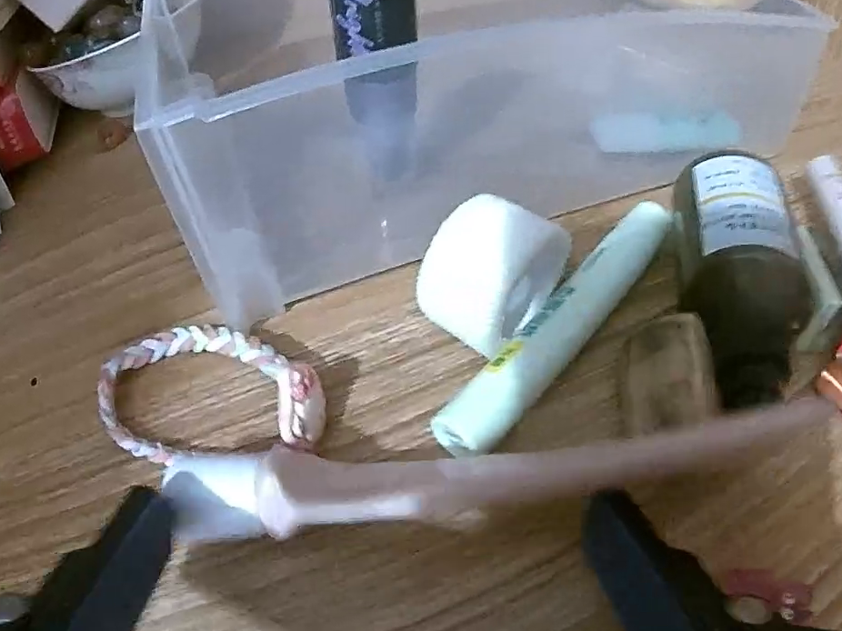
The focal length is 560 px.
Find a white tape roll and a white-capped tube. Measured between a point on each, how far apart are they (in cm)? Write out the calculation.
White tape roll: pixel (496, 260), depth ≈ 13.0 cm
White-capped tube: pixel (526, 366), depth ≈ 13.4 cm
Gap in the image plane ≈ 2.7 cm
Depth gap = 13.4 - 13.0 = 0.4 cm
Total distance = √(gap in the image plane² + depth gap²) = √(2.7² + 0.4²) = 2.7 cm
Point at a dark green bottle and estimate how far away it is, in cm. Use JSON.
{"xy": [743, 276], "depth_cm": 12.0}
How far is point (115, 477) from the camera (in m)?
0.14
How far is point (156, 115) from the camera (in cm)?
10.7
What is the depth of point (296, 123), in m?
0.12
